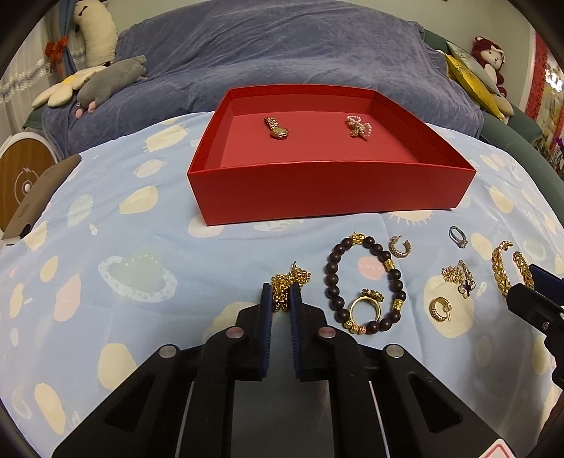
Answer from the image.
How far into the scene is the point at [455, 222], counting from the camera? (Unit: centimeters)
about 16.7 centimeters

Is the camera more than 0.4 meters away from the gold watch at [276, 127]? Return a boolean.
false

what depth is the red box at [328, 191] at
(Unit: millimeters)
about 146 millimeters

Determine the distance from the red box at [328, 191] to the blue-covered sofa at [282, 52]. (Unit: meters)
about 1.067 meters

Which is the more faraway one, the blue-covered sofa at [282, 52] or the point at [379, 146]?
the blue-covered sofa at [282, 52]

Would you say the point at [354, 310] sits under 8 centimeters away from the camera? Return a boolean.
false

